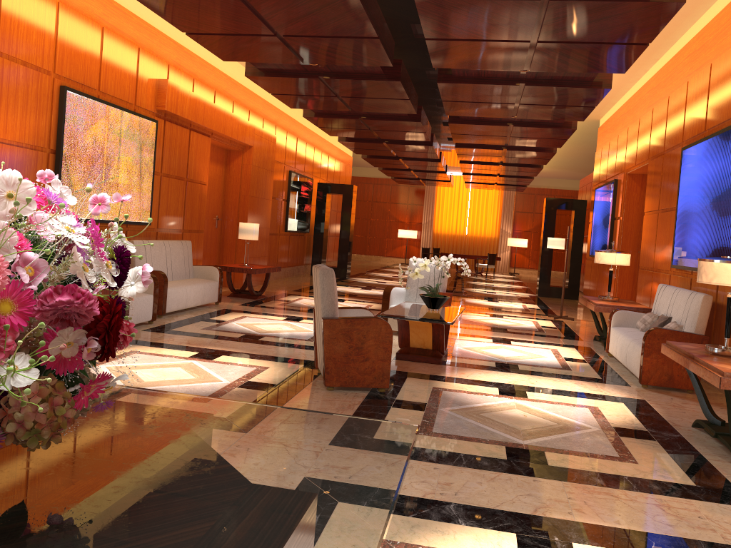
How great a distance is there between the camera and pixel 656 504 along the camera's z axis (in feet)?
10.6

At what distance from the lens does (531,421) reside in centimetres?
457

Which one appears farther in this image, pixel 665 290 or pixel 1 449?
pixel 665 290

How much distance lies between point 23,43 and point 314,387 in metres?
4.46

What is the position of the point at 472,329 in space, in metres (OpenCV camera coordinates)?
(1.54, 1.16, 9.09)

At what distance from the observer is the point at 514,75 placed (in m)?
7.96

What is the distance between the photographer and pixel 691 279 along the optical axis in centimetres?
709

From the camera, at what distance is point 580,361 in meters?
7.17

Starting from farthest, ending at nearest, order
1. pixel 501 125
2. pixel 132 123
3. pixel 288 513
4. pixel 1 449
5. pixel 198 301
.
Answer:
pixel 501 125
pixel 198 301
pixel 132 123
pixel 1 449
pixel 288 513

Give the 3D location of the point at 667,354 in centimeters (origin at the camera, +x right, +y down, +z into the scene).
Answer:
(231, 81, 484)

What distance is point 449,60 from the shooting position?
715 centimetres

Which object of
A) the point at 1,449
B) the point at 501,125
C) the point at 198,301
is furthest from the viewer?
the point at 501,125

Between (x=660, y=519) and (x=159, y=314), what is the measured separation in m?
6.21

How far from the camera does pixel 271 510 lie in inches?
45.7

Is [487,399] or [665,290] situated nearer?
[487,399]

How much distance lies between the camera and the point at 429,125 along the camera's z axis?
41.9 feet

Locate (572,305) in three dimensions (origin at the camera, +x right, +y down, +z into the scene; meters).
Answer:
(4.60, 1.27, 14.08)

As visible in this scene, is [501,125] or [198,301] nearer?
[198,301]

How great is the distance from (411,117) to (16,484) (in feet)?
34.4

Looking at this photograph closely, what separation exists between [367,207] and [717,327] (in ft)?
74.1

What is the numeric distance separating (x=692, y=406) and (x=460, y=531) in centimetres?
358

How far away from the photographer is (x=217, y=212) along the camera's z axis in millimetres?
11985

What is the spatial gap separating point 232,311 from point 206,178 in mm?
2691
